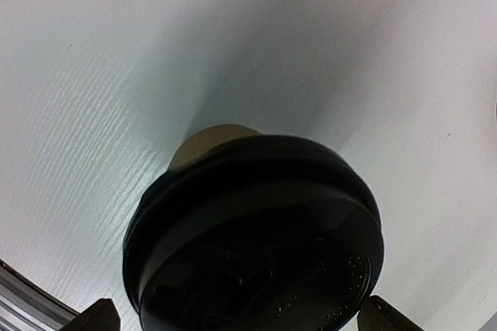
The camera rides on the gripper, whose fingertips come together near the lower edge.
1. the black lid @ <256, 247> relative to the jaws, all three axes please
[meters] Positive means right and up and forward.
0.004, 0.040, -0.006
